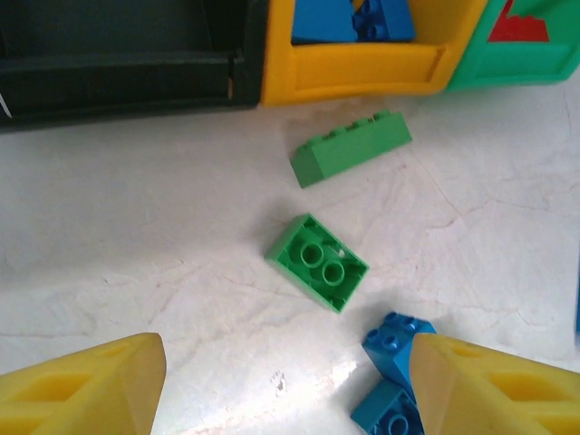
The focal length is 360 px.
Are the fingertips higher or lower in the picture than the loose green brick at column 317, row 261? Lower.
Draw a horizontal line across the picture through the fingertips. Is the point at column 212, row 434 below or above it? Below.
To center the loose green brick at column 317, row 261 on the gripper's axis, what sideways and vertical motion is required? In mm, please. 17 millimetres to the right; 32 millimetres down.
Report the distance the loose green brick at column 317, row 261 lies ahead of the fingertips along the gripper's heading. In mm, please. 93 millimetres.
